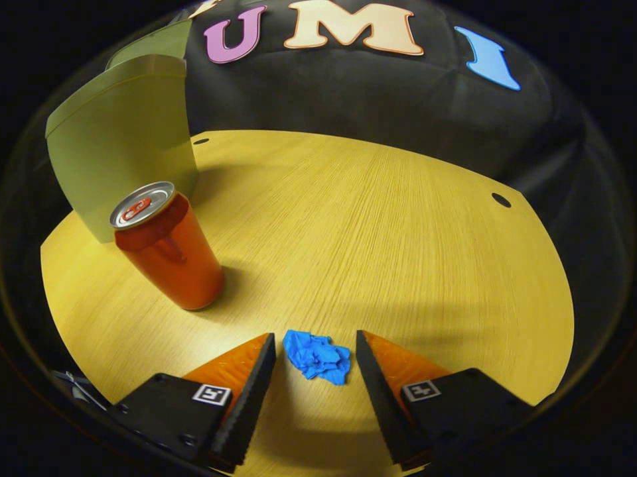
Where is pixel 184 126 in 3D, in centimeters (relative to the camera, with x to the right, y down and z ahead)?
(-21.6, -20.8, 24.6)

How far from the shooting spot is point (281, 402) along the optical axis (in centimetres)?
11.4

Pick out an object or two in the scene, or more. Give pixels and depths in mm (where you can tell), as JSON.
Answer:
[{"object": "bin", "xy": [118, 142]}, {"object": "pop can", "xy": [168, 248], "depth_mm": 116}, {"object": "worktop", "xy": [367, 219], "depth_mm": 281}, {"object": "crumpled paper", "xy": [318, 356], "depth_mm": 139}]

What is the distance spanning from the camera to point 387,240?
0.25 m

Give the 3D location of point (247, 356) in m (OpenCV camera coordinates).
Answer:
(-0.043, 0.081, 0.105)

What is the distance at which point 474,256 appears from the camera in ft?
0.78

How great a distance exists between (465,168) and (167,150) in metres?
0.70

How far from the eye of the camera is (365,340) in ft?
0.42

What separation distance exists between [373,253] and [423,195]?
0.643 ft

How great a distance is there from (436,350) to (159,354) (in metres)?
0.26

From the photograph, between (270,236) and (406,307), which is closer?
(406,307)

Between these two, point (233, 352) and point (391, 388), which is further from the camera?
point (233, 352)

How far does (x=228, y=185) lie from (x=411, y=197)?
31.6 cm

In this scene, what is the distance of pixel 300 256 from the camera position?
0.23m

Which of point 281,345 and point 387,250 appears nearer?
point 281,345

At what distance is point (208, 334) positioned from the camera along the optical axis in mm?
154

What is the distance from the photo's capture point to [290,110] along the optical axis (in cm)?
53.6

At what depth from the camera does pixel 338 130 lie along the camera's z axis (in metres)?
0.55
